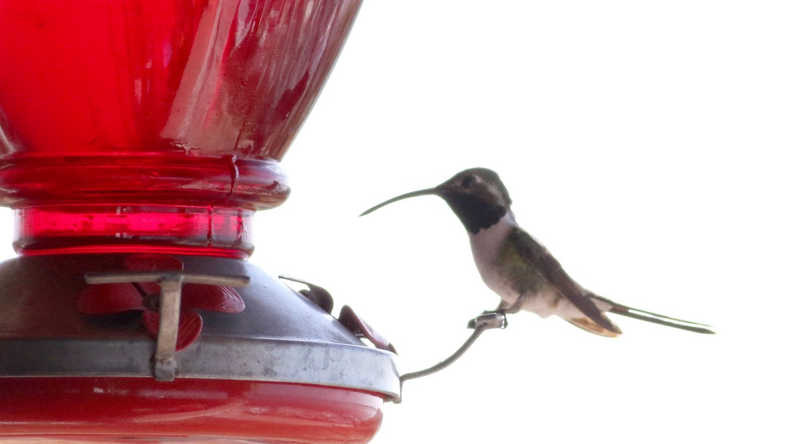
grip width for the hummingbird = 2.3 cm
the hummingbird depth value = 47.6 cm
